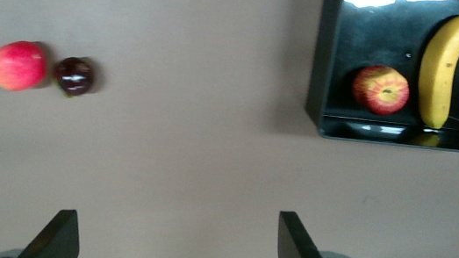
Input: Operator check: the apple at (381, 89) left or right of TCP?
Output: right
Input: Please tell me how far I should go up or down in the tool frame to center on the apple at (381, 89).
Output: up by 4.8 centimetres
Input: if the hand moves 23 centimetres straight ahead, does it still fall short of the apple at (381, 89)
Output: yes
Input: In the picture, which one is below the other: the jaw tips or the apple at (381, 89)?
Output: the jaw tips
